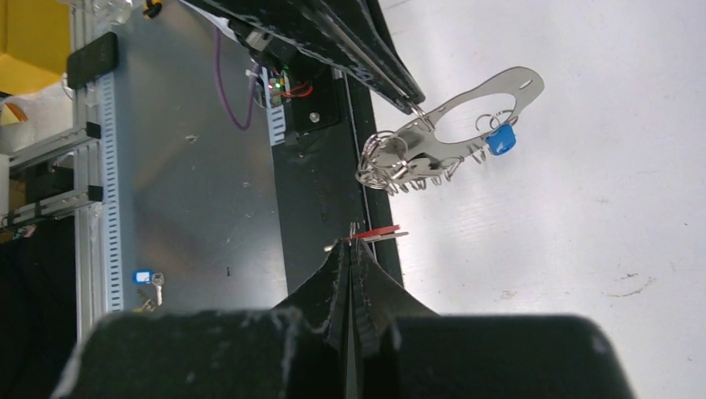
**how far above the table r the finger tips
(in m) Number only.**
0.300

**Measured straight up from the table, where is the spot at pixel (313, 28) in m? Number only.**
0.317

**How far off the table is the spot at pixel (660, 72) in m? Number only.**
0.000

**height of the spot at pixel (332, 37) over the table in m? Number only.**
0.311

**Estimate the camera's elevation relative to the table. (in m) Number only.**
0.440

